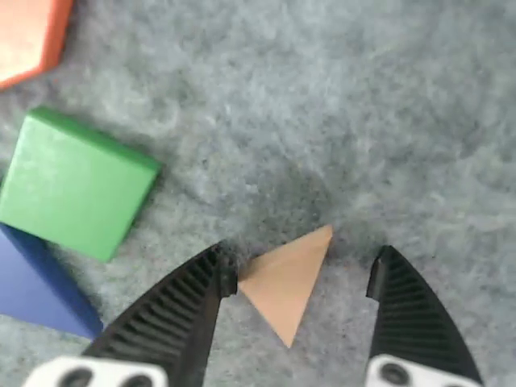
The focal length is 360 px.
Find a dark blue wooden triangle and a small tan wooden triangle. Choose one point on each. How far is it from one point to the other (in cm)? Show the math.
Dark blue wooden triangle: at (35, 295), depth ≈ 12.1 cm
Small tan wooden triangle: at (286, 285), depth ≈ 11.9 cm
Gap in the image plane ≈ 8.3 cm
Depth gap = 12.1 − 11.9 = 0.2 cm
Straight-line distance = √(gap in the image plane² + depth gap²) = √(8.3² + 0.2²) = 8.3 cm
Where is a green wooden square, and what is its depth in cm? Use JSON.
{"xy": [76, 185], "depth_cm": 10.3}
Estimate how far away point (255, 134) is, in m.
0.107
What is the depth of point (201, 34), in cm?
9.6
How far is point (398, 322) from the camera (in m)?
0.089
